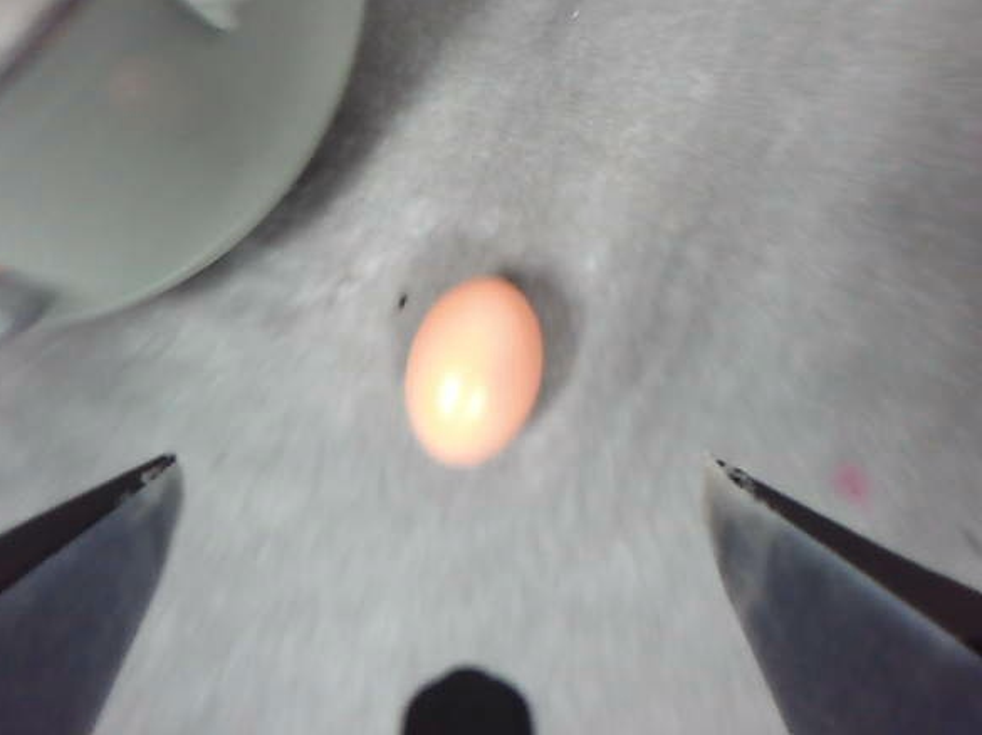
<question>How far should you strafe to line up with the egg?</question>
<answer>Right by 4 millimetres.</answer>
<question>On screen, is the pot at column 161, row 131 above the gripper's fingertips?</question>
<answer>Yes.</answer>
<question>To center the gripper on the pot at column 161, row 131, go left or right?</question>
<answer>Left.</answer>
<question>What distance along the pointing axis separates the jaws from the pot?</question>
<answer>105 millimetres.</answer>
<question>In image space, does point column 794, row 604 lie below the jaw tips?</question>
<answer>Yes.</answer>
